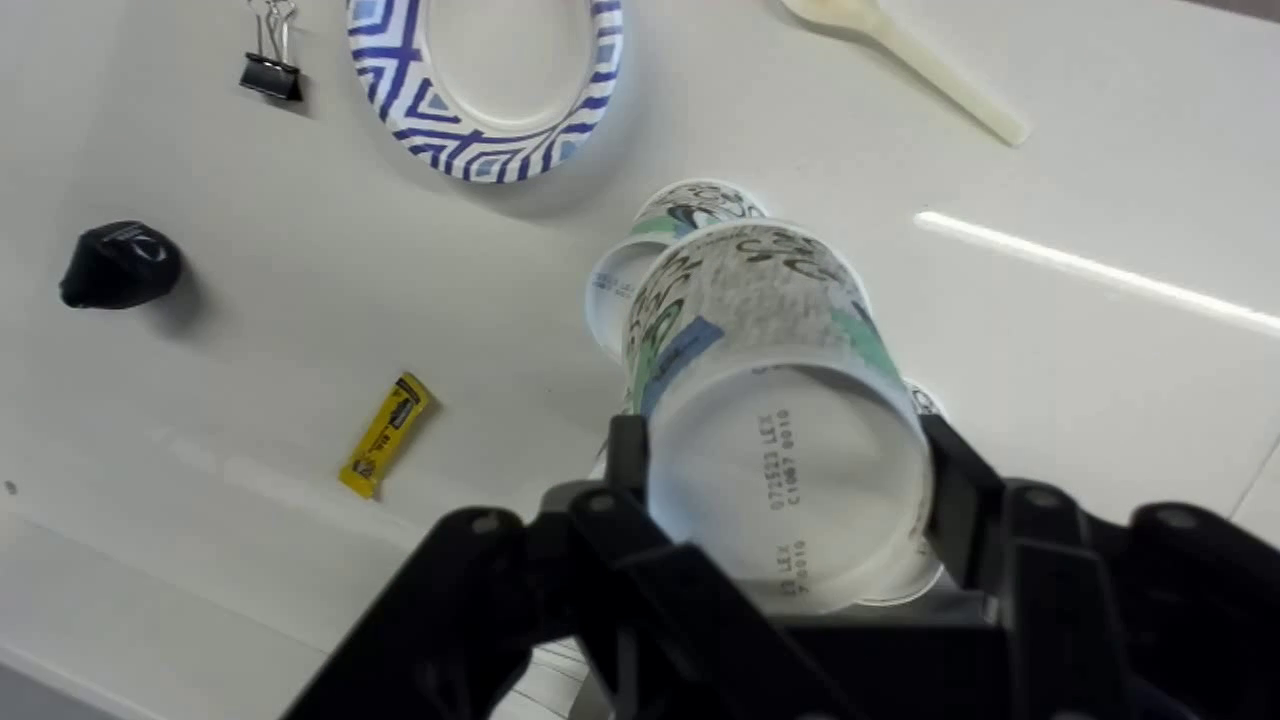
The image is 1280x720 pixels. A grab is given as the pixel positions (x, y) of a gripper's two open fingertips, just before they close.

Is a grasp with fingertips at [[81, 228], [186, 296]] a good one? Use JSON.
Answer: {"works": true}

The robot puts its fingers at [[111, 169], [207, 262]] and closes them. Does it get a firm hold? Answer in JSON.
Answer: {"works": false, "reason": "misses"}

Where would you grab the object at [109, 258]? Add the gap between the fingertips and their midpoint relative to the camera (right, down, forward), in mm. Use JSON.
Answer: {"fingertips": [[104, 207], [151, 317]], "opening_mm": 76, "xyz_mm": [-348, -69, 494]}

